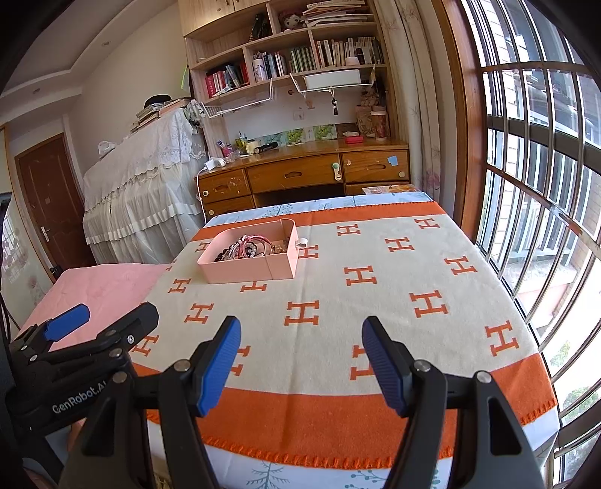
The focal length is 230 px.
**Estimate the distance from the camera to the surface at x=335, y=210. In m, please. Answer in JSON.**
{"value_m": 0.560}

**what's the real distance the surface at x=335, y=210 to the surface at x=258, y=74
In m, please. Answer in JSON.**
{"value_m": 1.152}

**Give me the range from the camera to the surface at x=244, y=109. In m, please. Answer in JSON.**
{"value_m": 1.352}

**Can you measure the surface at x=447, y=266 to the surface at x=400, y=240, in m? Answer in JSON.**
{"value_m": 0.109}

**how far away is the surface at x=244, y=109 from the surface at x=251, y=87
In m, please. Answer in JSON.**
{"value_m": 0.285}

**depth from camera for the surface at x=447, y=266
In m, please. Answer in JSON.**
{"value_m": 0.319}

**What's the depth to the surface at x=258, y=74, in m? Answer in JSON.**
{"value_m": 1.037}

